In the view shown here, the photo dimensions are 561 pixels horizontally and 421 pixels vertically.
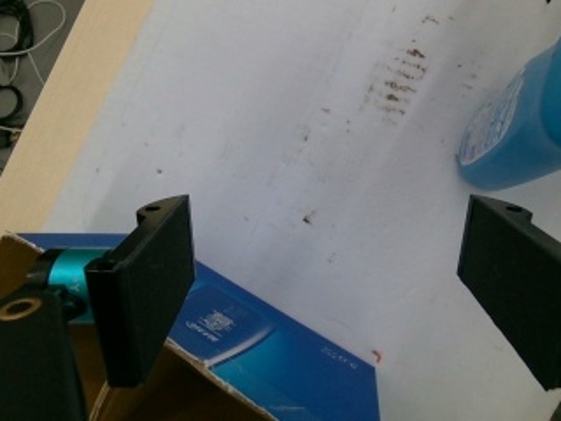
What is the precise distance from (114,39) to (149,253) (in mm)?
415

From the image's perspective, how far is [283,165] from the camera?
360 mm

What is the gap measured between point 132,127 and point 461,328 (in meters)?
0.367

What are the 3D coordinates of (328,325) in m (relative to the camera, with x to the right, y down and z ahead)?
(0.044, 0.104, 0.344)

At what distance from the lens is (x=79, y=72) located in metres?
0.424

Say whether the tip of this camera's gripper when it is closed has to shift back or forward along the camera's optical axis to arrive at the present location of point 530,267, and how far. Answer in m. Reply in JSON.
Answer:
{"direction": "back", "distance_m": 0.035}

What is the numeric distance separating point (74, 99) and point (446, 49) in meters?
0.388

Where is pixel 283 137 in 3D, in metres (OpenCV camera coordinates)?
(0.003, -0.069, 0.361)

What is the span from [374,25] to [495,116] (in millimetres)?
161

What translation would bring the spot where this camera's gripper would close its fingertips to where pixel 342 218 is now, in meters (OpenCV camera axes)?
(0.043, 0.001, 0.234)

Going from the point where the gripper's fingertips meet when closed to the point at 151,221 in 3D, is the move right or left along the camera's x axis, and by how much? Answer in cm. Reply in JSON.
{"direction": "left", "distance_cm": 4.4}

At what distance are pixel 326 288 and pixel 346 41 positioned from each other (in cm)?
23.2

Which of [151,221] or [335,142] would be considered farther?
[335,142]

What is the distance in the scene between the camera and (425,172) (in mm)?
335

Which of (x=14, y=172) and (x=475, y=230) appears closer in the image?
(x=475, y=230)

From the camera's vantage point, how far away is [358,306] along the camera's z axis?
339 millimetres

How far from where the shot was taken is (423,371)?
0.326 meters

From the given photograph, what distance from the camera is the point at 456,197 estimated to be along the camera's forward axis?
12.92 inches

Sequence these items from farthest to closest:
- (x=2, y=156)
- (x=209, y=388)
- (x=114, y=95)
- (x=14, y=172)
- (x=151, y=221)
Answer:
(x=2, y=156)
(x=14, y=172)
(x=114, y=95)
(x=209, y=388)
(x=151, y=221)

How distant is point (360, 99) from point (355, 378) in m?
0.240

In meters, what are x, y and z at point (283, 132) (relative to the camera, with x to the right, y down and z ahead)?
(0.003, -0.074, 0.362)

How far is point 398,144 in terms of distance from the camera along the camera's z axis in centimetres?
34.0

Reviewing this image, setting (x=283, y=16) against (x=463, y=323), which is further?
(x=283, y=16)

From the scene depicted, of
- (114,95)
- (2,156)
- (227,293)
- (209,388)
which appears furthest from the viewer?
(2,156)

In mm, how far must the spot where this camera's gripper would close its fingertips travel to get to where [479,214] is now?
41

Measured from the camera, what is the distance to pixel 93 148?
0.398m

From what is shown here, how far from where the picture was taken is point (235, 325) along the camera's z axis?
10.52 inches
